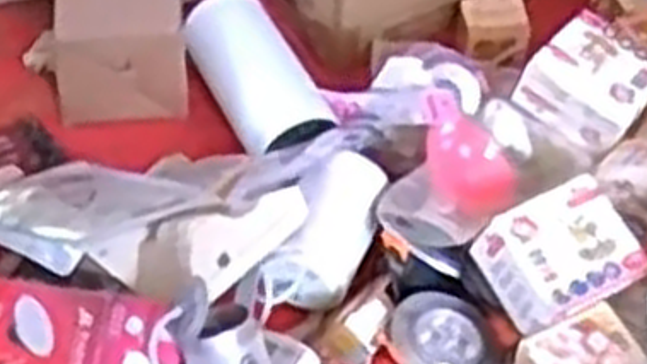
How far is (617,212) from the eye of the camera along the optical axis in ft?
3.09

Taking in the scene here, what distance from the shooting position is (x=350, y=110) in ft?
3.62

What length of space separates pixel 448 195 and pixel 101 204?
0.25m

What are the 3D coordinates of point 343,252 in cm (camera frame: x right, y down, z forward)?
(1.5, 5.2, 100.3)

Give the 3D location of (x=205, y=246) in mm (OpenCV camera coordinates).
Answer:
(-81, 45, 915)

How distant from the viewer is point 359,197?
102.0 cm

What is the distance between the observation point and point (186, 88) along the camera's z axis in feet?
3.89

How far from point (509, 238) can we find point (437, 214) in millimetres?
82

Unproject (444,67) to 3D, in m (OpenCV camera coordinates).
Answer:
(0.098, -0.094, 1.116)

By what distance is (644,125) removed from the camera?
1029 mm

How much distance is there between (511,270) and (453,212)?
3.46 inches

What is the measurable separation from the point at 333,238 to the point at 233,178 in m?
0.09

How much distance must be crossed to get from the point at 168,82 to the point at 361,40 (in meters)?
0.17

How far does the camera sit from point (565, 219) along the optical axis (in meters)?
0.93

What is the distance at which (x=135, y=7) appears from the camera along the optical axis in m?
1.15

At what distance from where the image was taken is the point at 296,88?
1117 millimetres

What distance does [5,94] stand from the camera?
1195mm
